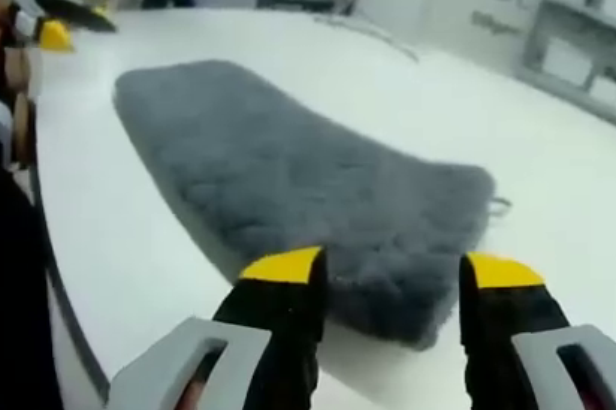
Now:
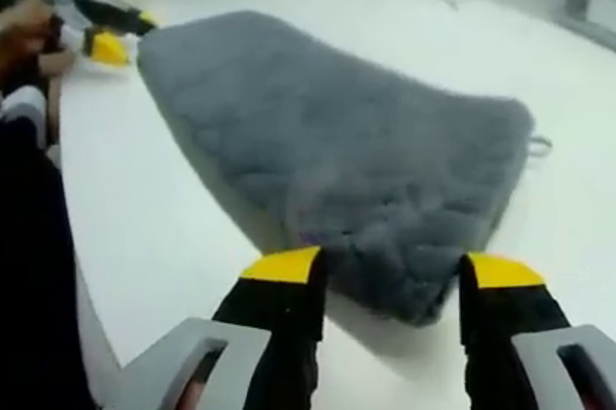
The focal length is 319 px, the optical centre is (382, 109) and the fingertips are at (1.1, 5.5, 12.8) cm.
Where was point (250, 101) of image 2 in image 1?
[233, 154]
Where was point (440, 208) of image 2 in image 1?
[425, 251]
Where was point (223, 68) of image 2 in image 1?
[203, 117]
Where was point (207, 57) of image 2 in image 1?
[182, 107]
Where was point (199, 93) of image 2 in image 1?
[184, 144]
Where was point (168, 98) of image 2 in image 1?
[149, 142]
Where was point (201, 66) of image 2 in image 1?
[181, 113]
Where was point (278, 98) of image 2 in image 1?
[261, 154]
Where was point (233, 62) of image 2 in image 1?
[212, 112]
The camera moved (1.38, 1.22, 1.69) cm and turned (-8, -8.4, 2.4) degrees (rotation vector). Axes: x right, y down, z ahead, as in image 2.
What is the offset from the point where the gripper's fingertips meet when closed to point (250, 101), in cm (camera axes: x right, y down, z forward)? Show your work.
In image 1: (233, 154)
Lens distortion: too large to triangulate
Depth ≈ 19.4 cm
Right of the camera ≈ -8.6 cm
Down from the camera ≈ -0.6 cm
Offset = (right, down, depth) − fingertips = (-8.6, -0.6, 19.4) − (1.1, 5.5, 12.8) = (-9.7, -6.1, 6.6) cm
Is that point where the fingertips would close? no
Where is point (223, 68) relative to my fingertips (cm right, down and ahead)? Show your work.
In image 1: (203, 117)
Lens distortion: too large to triangulate
Depth ≈ 23.0 cm
Right of the camera ≈ -12.7 cm
Down from the camera ≈ -3.3 cm
Offset = (right, down, depth) − fingertips = (-12.7, -3.3, 23.0) − (1.1, 5.5, 12.8) = (-13.8, -8.8, 10.2) cm
Is that point where the fingertips would close? no
